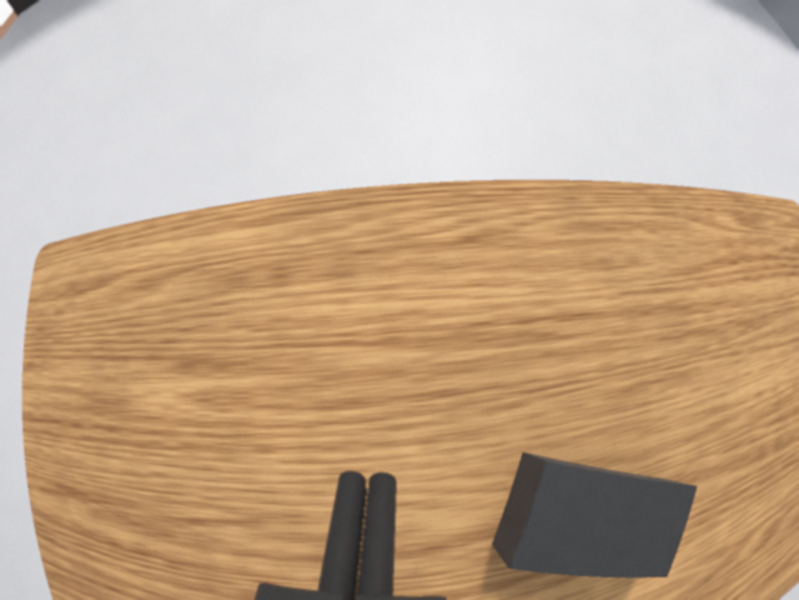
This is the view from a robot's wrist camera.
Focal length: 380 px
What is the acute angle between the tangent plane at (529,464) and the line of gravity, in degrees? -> 0 deg.
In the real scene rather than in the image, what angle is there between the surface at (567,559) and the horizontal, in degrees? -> 0 deg.
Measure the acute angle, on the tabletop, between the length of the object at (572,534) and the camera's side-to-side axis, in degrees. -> 17 deg.
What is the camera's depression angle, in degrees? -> 75 deg.
